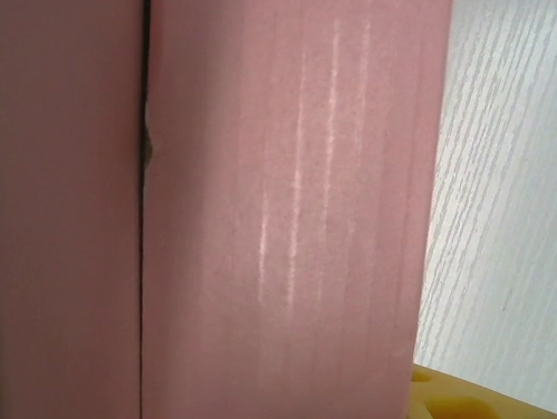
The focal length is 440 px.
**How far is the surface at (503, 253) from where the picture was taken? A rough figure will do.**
17 centimetres.

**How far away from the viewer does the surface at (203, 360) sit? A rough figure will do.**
6 centimetres.

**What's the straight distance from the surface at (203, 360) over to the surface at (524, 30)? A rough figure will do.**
17 centimetres.

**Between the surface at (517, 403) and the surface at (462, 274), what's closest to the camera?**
The surface at (517, 403).

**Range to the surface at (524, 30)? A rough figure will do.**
16 centimetres.

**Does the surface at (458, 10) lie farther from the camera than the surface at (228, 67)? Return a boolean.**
True

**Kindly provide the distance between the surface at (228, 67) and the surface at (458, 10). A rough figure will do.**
14 centimetres.

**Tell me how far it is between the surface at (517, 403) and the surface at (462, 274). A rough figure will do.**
11 centimetres.

